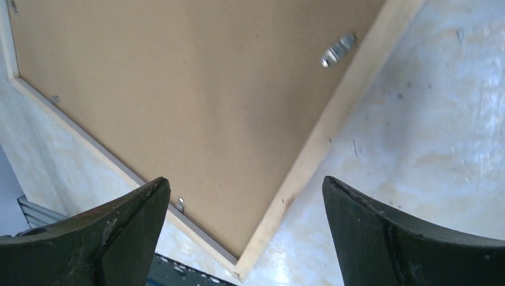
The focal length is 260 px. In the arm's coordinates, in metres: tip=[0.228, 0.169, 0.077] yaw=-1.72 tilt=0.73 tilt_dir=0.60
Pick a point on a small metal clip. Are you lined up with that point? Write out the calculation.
Small metal clip: pixel (335, 53)
Where the gripper would land, going straight down: (289, 147)
Offset right in the image ~ 0.027 m
Offset up in the image ~ 0.070 m
Image right, in the arm's axes = (cos(yaw), sin(yaw)) = (cos(-1.72), sin(-1.72)) = (-0.149, -0.989)
Image up, in the arm's axes = (-sin(yaw), cos(yaw)) = (0.989, -0.149)
Move = offset right * image right + offset up * image up = 0.027 * (-0.149, -0.989) + 0.070 * (0.989, -0.149) = (0.065, -0.037) m
Goal = tip + move = (0.228, 0.169) + (0.065, -0.037) = (0.293, 0.132) m
Length of the move = sqrt(0.065**2 + (-0.037)**2) = 0.075 m
Lined up (within 0.02 m)? 0.075 >= 0.02, so no
